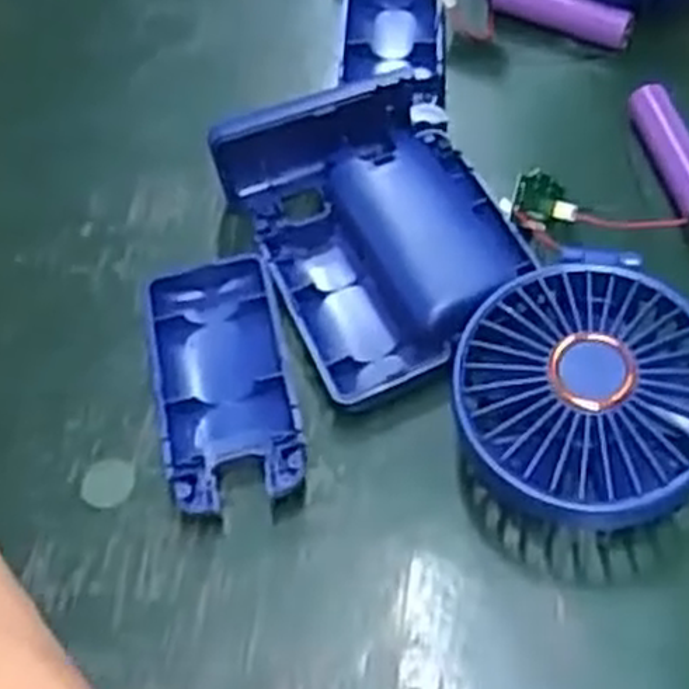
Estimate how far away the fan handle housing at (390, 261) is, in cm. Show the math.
Edge pixels: (293, 99), (435, 372)
Actual size ≈ 11.6 cm
Apparent size = √((435 − 293)² + (372 − 99)²) = 308 px
Focal length ≈ 1040 px
Depth = focal length × actual size / apparent size = 1040 × 11.6 / 308 = 39.2 cm
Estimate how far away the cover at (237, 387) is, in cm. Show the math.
Edge pixels: (223, 259), (277, 504)
Actual size ≈ 8.7 cm
Apparent size = √((277 − 223)² + (504 − 259)²) = 251 px
Depth = focal length × actual size / apparent size = 1040 × 8.7 / 251 = 36.0 cm
